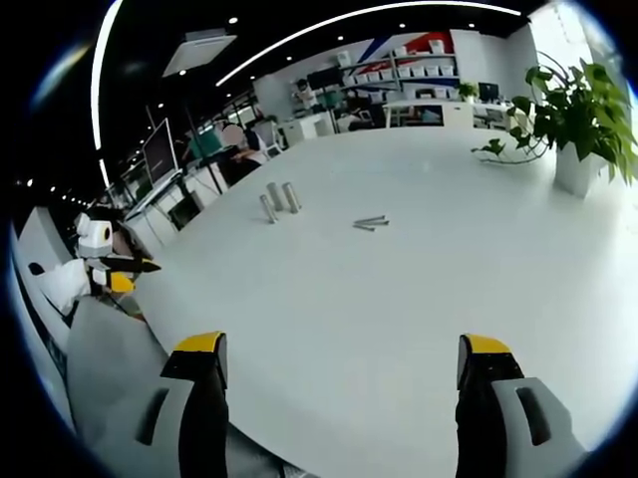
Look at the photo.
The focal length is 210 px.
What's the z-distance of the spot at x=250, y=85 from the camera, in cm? Looks like 455.5 cm.
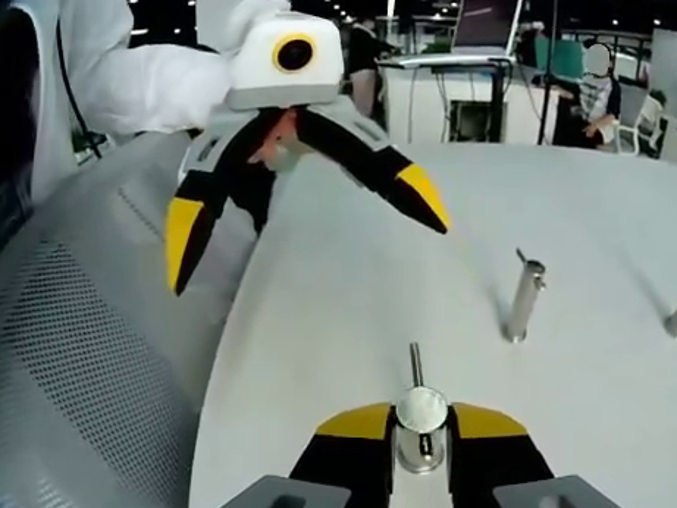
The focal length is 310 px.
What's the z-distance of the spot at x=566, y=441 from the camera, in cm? Looks like 11.8 cm.
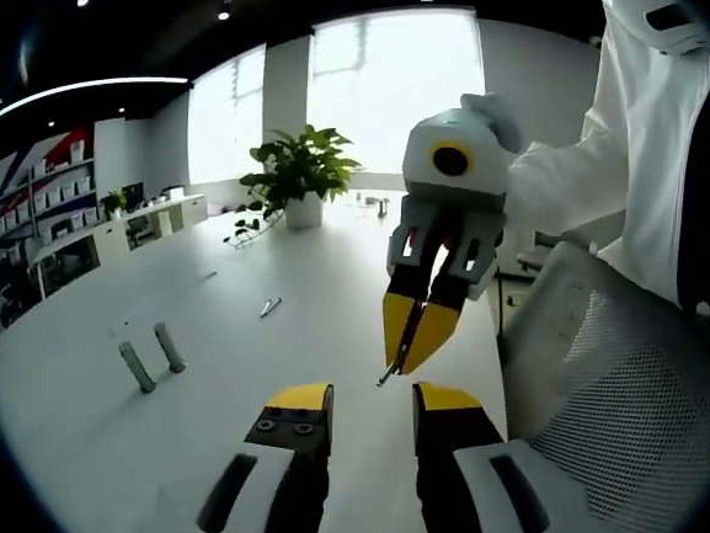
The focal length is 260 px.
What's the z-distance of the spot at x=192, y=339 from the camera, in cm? Looks like 32.2 cm.
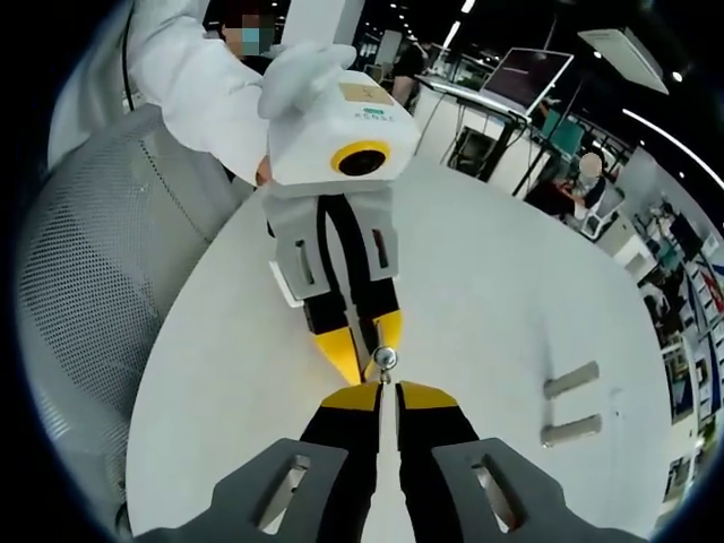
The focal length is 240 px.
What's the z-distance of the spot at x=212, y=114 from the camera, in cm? Looks like 11.7 cm.
